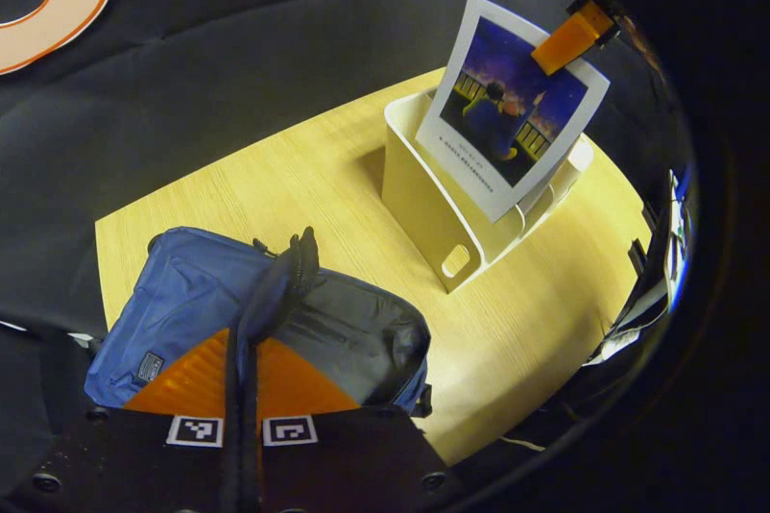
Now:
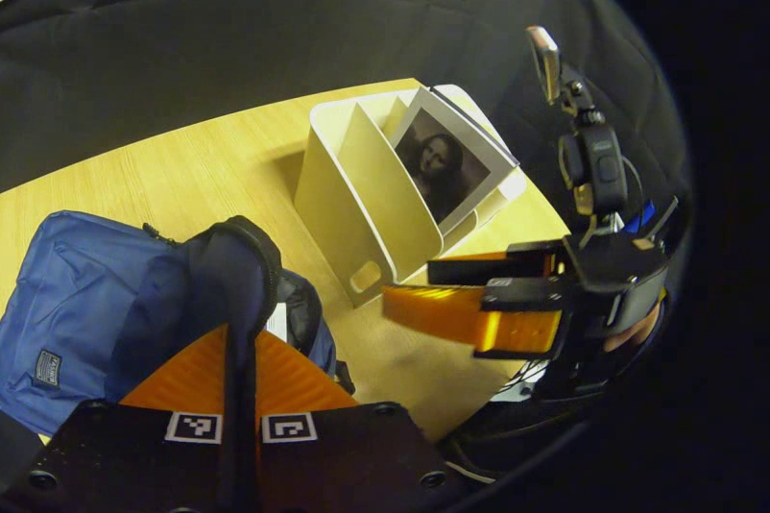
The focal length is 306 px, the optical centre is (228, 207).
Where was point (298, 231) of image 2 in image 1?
[388, 224]
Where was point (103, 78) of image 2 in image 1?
[185, 102]
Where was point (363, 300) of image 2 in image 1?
[455, 284]
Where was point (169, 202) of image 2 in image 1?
[264, 210]
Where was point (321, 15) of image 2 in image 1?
[369, 14]
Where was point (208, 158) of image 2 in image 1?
[296, 164]
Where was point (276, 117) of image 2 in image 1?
[352, 117]
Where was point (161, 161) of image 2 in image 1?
[253, 172]
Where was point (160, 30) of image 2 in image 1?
[229, 51]
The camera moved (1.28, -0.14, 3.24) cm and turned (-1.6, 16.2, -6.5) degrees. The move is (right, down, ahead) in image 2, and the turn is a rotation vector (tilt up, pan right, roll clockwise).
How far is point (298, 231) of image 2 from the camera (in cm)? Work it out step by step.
Same point in image 1: (388, 224)
Lens distortion: too large to triangulate
Estimated depth ≈ 46.8 cm
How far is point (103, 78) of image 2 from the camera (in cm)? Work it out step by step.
Same point in image 1: (185, 102)
Lens distortion: too large to triangulate
Estimated depth ≈ 39.5 cm
